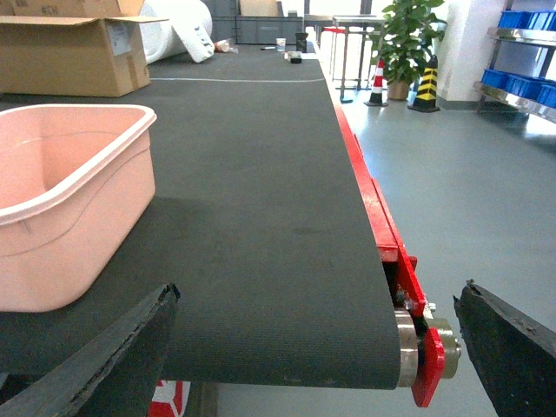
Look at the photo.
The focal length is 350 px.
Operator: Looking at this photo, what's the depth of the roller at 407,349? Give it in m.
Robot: approximately 0.38 metres
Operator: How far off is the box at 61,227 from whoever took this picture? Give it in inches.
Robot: approximately 13 inches
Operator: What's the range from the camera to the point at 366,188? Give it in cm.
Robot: approximately 65 centimetres
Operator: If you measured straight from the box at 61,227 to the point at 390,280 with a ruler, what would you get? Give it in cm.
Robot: approximately 41 centimetres
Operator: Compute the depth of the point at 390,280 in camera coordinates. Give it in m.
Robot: approximately 0.49 metres
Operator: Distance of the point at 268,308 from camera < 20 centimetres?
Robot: no
